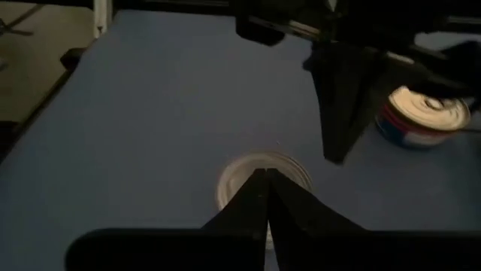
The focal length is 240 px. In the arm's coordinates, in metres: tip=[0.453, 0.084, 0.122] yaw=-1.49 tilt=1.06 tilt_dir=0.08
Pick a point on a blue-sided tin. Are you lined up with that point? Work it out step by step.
Blue-sided tin: pixel (418, 119)
Going straight down, the gripper lands at: (253, 256)
Error right in the image ≈ 0.177 m
Error up in the image ≈ 0.125 m
Image right, in the arm's axes = (cos(yaw), sin(yaw)) = (cos(-1.49), sin(-1.49)) = (0.081, -0.997)
Image up, in the arm's axes = (-sin(yaw), cos(yaw)) = (0.997, 0.081)
Move = error right · image right + error up · image up = 0.177 · (0.081, -0.997) + 0.125 · (0.997, 0.081) = (0.139, -0.166) m
Goal = tip + move = (0.453, 0.084) + (0.139, -0.166) = (0.592, -0.082) m
Distance to move = √(0.139² + (-0.166)²) = 0.217 m
Lined up (within 0.02 m)? 0.217 ≥ 0.02, so no
